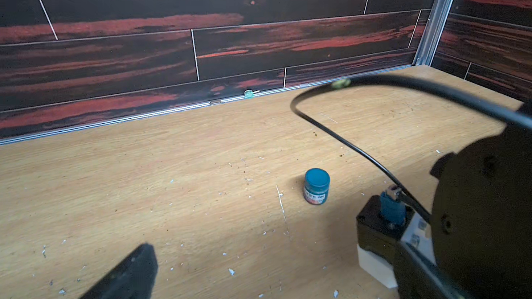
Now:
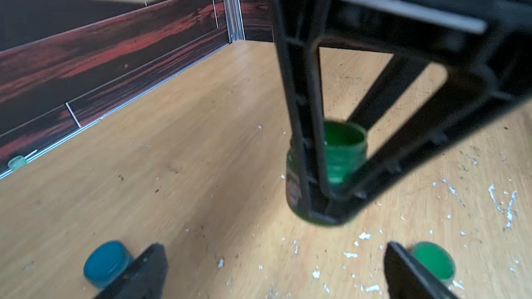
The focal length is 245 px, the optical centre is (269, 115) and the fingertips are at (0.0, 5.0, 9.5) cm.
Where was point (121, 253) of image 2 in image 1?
[327, 180]
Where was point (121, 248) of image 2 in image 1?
[327, 177]
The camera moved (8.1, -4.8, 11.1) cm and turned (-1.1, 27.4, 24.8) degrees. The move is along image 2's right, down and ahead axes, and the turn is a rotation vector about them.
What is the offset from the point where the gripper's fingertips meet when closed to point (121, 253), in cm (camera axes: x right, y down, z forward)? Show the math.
Match in image 1: (327, 180)
Lens distortion: small
Without the rotation = (327, 180) rotated by (1.1, -27.4, -24.8) degrees = (232, 169)
Shift in x = 232 - 121 = 111 px
Pixels from centre = 232 - 269 = -37 px
Depth = (focal length · move right - pixels from centre · move ahead) / shift = (245 · 8.1 - (-37) · 11.1) / 111 = (1984.5 - (-410.7)) / 111 = 2395.2 / 111 = 21.6 cm
Right of the camera ≈ -13.2 cm
Down from the camera ≈ 11.5 cm
Offset = (right, down, depth) - fingertips = (-13.2, 11.5, 21.6) - (0.0, 5.0, 9.5) = (-13.2, 6.5, 12.1) cm
Is that point where the fingertips would close? no
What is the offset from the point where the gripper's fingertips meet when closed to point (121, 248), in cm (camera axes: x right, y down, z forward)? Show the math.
Match in image 1: (327, 177)
Lens distortion: small
Without the rotation = (327, 177) rotated by (1.1, -27.4, -24.8) degrees = (231, 167)
Shift in x = 231 - 121 = 110 px
Pixels from centre = 231 - 269 = -38 px
Depth = (focal length · move right - pixels from centre · move ahead) / shift = (245 · 8.1 - (-38) · 11.1) / 110 = (1984.5 - (-421.8)) / 110 = 2406.3 / 110 = 21.9 cm
Right of the camera ≈ -13.4 cm
Down from the camera ≈ 11.2 cm
Offset = (right, down, depth) - fingertips = (-13.4, 11.2, 21.9) - (0.0, 5.0, 9.5) = (-13.4, 6.2, 12.4) cm
Is that point where the fingertips would close? no
